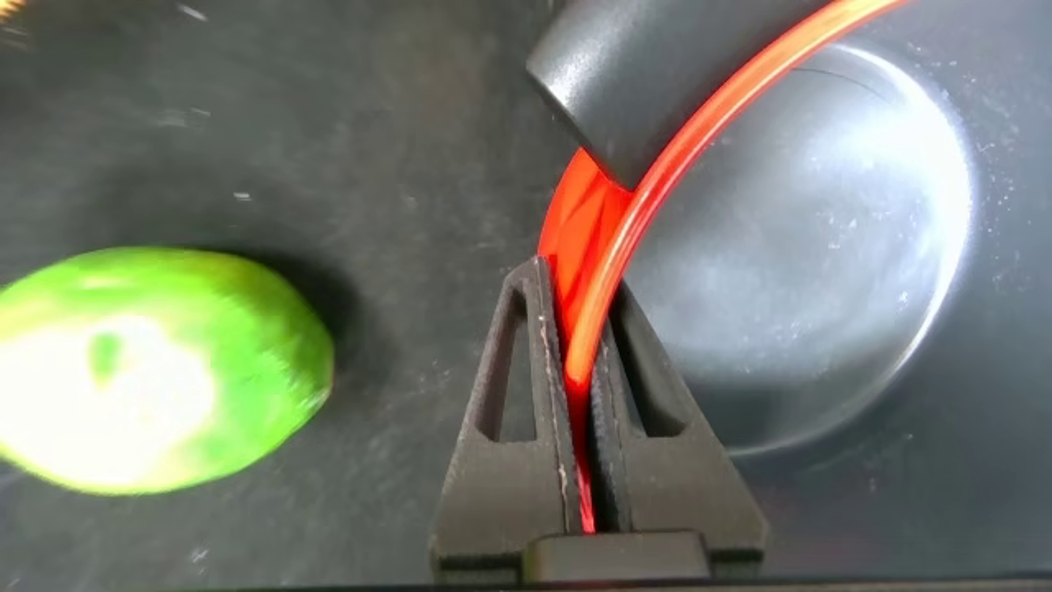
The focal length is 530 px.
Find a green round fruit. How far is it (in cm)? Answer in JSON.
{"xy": [156, 370], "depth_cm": 12.1}
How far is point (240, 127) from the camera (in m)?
0.159
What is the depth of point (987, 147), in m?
0.150
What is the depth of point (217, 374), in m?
0.126
